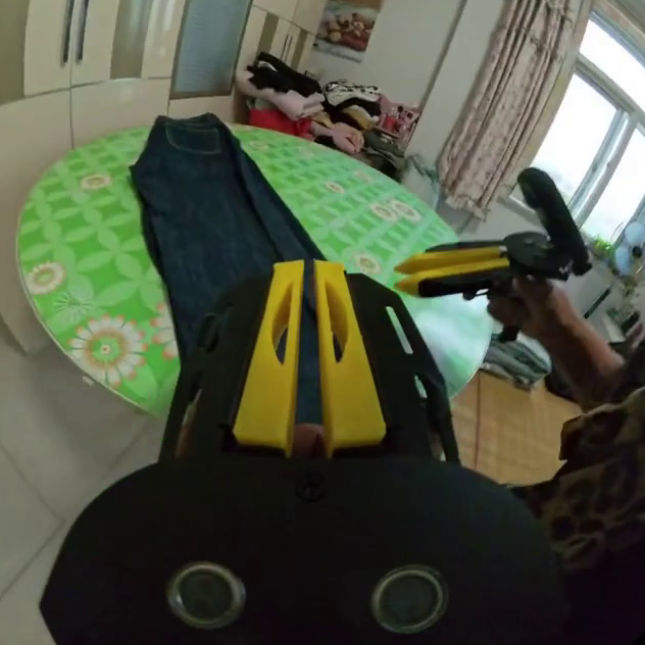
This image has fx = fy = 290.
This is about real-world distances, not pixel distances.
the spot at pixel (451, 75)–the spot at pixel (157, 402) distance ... 105.0 in.
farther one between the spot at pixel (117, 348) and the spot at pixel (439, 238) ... The spot at pixel (439, 238).
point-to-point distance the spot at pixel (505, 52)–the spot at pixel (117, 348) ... 104.8 in.
